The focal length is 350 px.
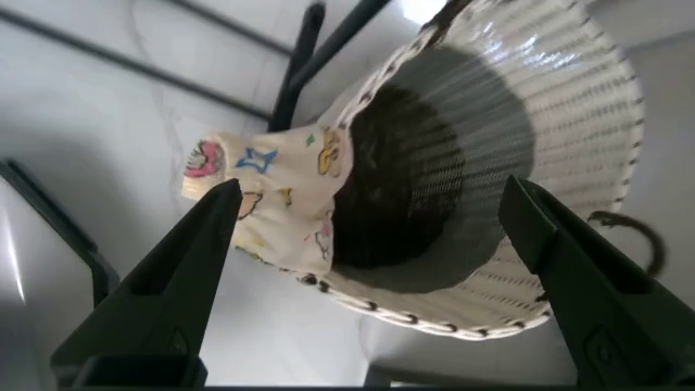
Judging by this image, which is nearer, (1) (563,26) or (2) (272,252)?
(2) (272,252)

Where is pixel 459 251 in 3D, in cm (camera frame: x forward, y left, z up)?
(58.5, -18.9, -9.5)

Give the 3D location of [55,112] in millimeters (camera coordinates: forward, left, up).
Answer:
(559, 469, 132)

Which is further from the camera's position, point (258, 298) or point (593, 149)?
point (258, 298)

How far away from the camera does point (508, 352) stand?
1009mm

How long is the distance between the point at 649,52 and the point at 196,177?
133.6 cm

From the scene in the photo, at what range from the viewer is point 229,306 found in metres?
0.667

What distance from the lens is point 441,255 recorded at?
1.998 feet

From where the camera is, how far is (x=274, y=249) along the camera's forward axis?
0.747 ft

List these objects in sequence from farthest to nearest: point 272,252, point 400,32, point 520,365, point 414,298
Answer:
point 520,365
point 400,32
point 414,298
point 272,252

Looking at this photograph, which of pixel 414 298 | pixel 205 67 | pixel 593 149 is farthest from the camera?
pixel 205 67

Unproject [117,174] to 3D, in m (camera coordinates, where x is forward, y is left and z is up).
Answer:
(0.596, 0.392, 0.034)

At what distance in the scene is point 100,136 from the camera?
58.6 centimetres

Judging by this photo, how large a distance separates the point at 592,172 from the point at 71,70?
825mm

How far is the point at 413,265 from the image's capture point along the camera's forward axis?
626 mm

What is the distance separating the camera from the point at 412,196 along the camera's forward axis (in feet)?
2.689

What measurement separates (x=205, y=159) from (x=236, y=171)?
0.021 m

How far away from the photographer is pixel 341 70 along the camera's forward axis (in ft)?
2.539

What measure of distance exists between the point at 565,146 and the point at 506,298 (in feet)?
1.004

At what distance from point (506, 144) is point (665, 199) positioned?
1.965 ft

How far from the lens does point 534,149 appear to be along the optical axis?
0.611 meters

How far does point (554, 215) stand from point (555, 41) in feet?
1.477

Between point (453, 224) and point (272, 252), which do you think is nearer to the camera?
point (272, 252)
